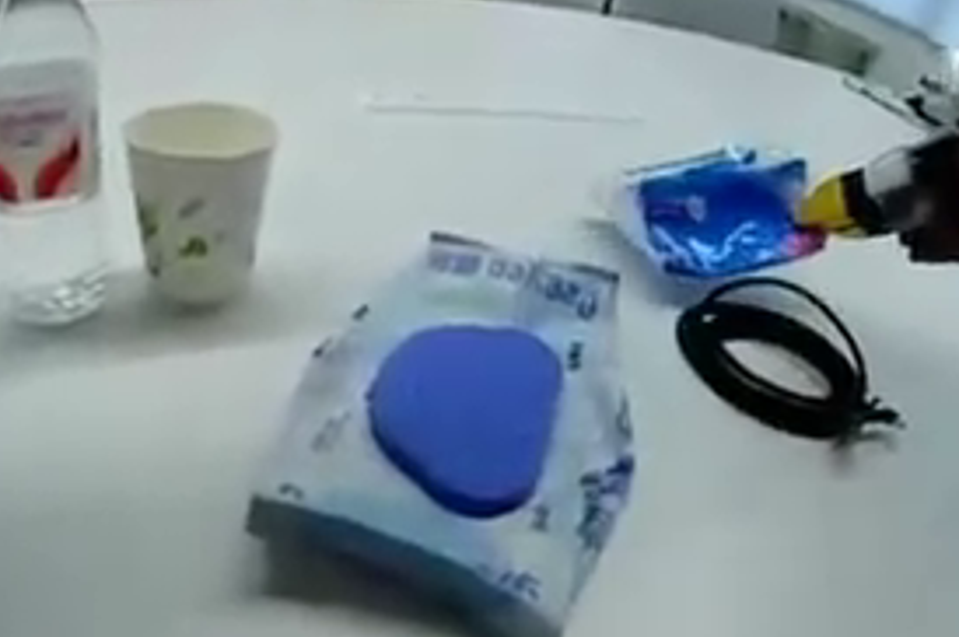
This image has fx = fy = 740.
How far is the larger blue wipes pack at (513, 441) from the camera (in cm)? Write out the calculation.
True span ≈ 13.1 cm
Edges: (319, 351), (627, 494)
Span in pixels = sqrt((627 - 319)^2 + (494 - 351)^2) = 340 px
Distance from the camera = focal length * true span / span in pixels = 740 * 13.1 / 340 = 28.5 cm
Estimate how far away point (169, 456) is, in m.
0.257
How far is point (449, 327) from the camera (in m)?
0.322
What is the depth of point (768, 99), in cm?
93.9
